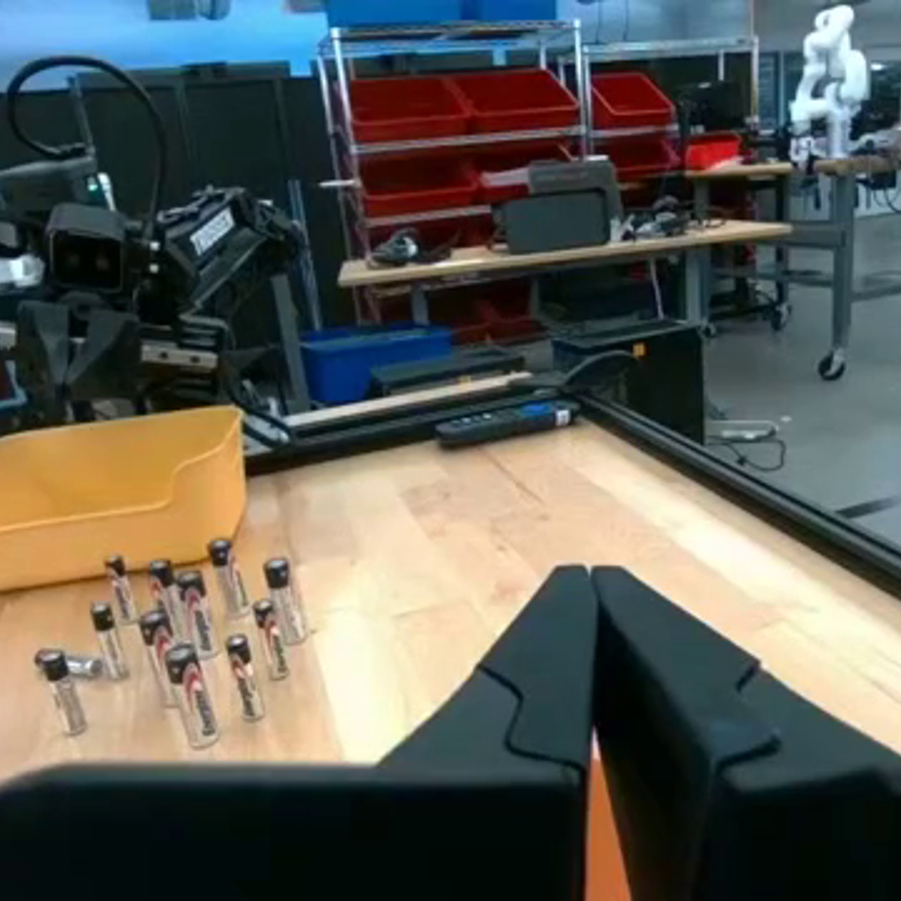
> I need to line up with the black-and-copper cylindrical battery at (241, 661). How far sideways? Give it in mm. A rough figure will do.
141 mm to the left to line up with the black-and-copper cylindrical battery at (241, 661).
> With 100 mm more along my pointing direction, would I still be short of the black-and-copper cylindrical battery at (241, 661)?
yep
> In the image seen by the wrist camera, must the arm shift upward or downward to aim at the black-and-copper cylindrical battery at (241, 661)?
Camera frame says down.
